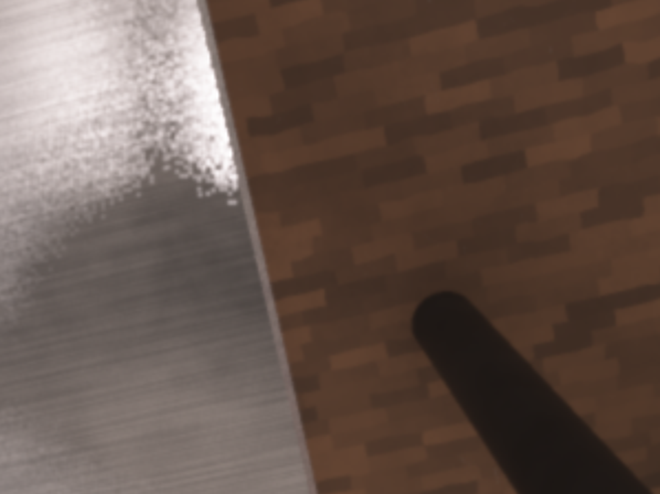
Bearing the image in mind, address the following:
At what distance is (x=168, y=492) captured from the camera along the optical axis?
22.2 centimetres

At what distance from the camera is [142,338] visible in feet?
0.691

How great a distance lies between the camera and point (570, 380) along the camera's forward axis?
127.7cm

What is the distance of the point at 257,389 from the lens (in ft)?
0.714

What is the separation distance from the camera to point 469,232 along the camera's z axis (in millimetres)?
1205

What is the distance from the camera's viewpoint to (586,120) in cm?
118.9

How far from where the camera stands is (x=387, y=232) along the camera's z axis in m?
1.190

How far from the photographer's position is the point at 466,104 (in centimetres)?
116.4
